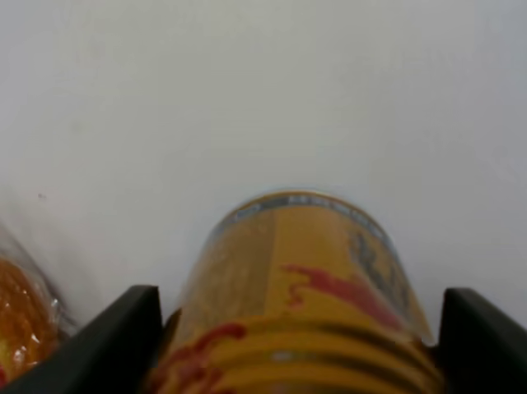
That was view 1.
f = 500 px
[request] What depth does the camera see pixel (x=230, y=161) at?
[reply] 139 mm
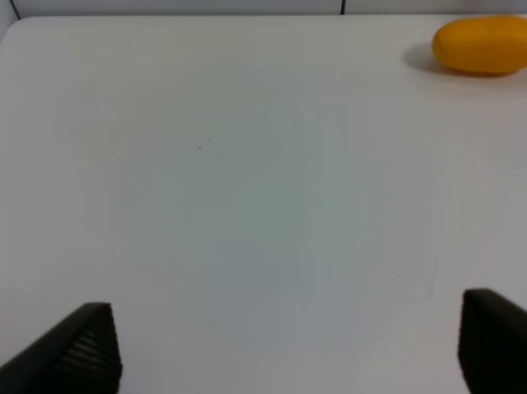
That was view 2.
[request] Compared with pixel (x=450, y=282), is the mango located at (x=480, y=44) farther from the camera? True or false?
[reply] True
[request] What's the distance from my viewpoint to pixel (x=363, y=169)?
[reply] 472 mm
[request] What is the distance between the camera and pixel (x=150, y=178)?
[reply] 460 mm
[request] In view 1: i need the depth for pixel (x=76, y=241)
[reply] 150 mm
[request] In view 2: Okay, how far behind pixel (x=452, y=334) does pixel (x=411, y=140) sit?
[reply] 134 mm
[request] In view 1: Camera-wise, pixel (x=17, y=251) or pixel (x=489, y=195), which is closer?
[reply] Pixel (x=489, y=195)
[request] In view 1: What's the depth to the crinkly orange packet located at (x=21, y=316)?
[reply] 139 mm
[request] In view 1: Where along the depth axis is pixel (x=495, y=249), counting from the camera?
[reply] 129 mm
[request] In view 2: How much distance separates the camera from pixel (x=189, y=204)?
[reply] 442 mm
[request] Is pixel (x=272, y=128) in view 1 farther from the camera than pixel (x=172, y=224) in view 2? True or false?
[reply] False
